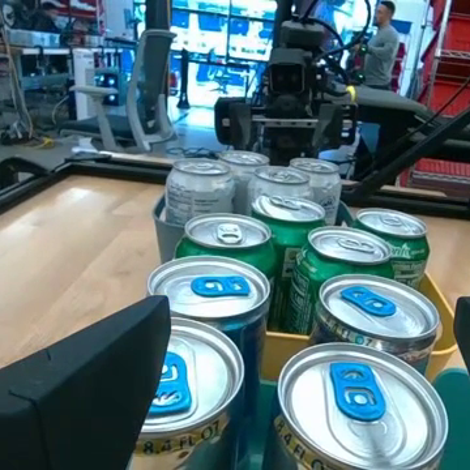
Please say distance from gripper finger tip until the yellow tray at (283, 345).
16.0 cm from the fingertips.
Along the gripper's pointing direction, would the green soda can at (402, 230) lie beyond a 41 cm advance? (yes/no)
No.
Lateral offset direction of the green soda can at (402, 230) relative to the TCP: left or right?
Easy: right.
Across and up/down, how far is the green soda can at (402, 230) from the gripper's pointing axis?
It's 7.9 cm to the right and 4.7 cm down in the gripper's frame.
